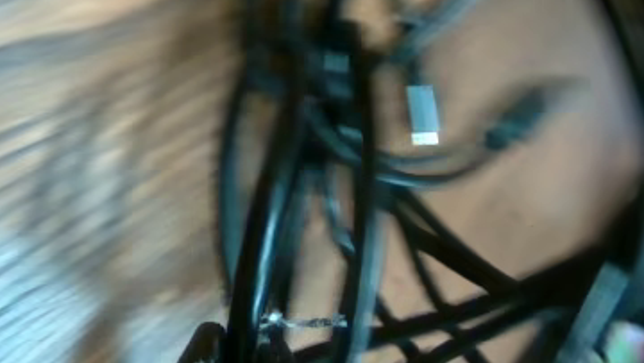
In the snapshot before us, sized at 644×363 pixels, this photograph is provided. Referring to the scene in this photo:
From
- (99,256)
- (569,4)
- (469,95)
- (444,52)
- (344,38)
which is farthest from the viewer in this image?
(569,4)

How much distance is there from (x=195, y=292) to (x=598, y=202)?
0.416 metres

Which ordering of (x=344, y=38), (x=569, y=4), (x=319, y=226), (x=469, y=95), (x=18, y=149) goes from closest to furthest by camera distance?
(x=18, y=149)
(x=344, y=38)
(x=319, y=226)
(x=469, y=95)
(x=569, y=4)

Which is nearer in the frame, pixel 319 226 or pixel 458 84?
pixel 319 226

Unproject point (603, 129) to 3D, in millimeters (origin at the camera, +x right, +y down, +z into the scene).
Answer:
(198, -38, 439)

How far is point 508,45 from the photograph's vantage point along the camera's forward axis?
269 millimetres

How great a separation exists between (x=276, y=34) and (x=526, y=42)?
173 mm

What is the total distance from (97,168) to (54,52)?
28mm

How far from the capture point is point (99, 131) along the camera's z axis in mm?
121

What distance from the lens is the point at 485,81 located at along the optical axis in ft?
0.861

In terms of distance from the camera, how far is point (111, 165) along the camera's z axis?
12.6 centimetres

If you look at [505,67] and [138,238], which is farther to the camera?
[505,67]

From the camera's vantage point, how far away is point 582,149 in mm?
410

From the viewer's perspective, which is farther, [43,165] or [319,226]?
[319,226]

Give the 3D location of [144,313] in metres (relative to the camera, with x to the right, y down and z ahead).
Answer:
(-0.046, 0.034, 0.148)

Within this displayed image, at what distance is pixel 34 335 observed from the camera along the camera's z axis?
12.4 centimetres

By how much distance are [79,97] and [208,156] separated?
0.041 meters

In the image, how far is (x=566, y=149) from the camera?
38.2 cm

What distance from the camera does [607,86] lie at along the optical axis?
0.411 m

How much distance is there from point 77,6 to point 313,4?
68 millimetres

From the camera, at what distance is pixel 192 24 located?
0.131 m

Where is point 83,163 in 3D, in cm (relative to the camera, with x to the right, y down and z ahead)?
(-5.2, -0.4, 12.0)

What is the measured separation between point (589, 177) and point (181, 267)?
37.6cm
